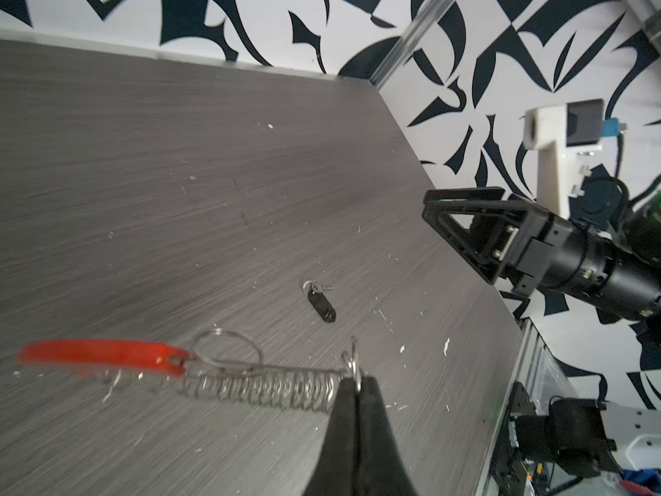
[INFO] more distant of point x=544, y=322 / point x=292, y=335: point x=544, y=322
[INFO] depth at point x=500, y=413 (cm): 49.2
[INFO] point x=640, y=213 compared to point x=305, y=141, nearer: point x=640, y=213
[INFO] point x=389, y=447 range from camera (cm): 6.5
